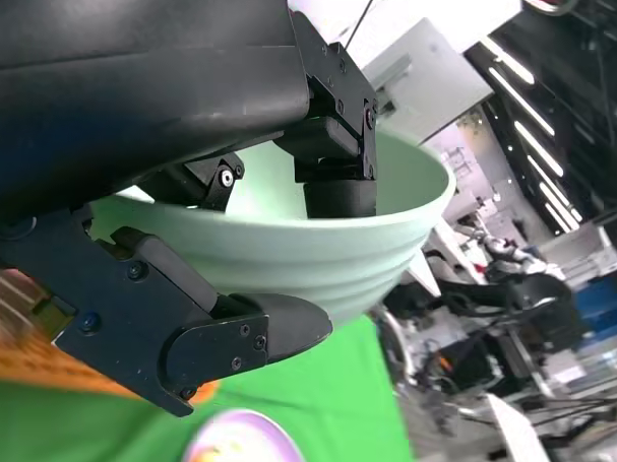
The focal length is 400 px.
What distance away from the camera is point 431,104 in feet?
4.32

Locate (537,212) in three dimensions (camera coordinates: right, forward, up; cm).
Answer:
(339.1, 575.6, 27.2)

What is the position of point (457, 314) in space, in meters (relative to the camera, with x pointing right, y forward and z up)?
(0.810, 2.126, -0.451)

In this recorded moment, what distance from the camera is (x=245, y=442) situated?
0.45 metres

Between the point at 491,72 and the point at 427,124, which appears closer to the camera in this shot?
the point at 427,124

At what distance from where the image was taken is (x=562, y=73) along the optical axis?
5250 mm

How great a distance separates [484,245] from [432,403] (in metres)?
1.41

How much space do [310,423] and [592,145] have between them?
655.8 cm

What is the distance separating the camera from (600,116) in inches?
200.36

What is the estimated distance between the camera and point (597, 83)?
4.82 m

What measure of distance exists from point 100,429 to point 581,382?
5455 mm

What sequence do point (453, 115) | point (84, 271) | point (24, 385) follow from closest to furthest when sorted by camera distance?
point (84, 271), point (24, 385), point (453, 115)

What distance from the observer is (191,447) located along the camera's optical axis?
0.40 metres

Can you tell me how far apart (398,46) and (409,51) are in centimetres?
6.1

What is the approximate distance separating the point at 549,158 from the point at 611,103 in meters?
1.10

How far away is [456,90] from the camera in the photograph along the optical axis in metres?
1.27

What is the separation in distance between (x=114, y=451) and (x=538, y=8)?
625.0 cm

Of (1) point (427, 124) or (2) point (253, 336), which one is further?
(1) point (427, 124)

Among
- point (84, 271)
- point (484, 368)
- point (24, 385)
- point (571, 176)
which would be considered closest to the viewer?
point (84, 271)

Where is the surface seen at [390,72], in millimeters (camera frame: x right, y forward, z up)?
(305, 1456, 588)

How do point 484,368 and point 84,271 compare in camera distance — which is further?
point 484,368

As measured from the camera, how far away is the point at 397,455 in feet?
2.40

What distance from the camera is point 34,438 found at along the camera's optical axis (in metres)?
0.30
